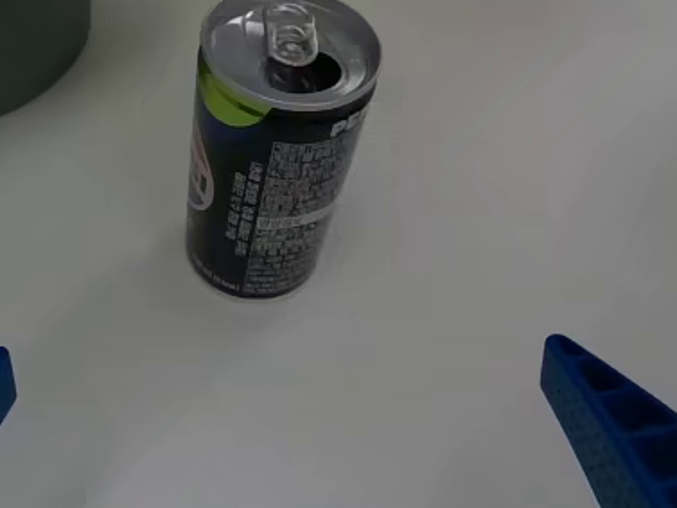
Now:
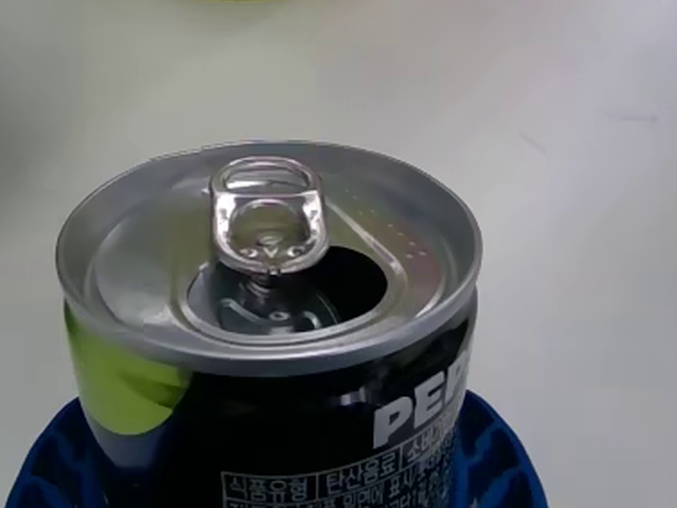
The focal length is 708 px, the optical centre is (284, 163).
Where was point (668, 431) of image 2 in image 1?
[629, 253]
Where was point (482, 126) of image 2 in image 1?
[514, 28]
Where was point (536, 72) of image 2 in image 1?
out of view
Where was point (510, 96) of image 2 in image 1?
[544, 5]
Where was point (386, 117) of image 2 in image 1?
[434, 17]
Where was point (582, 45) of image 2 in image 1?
out of view
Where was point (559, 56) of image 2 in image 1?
out of view
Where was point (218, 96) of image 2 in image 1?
out of view
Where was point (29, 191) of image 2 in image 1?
[155, 57]
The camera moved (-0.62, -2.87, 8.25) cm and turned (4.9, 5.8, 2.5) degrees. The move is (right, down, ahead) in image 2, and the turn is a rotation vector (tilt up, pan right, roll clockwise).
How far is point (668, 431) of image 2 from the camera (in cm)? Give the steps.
In image 1: (629, 253)
Lens distortion: small
Corrected for the turn = (629, 253) rotated by (-4.9, -5.8, -2.5) degrees = (553, 297)
Disparity in y = 297 - 431 = -134 px
Pixels from centre = 297 - 163 = 134 px
Depth = (focal length × move down - pixels from centre × move ahead) / disparity = (708 × (-2.87) - 134 × 8.25) / (-134) = (-2031.96 - 1105.5) / (-134) = -3137.46 / (-134) = 23.4 cm
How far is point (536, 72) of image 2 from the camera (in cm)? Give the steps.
In image 1: out of view, so can't triangulate
Depth by eye ≈ 37.0 cm
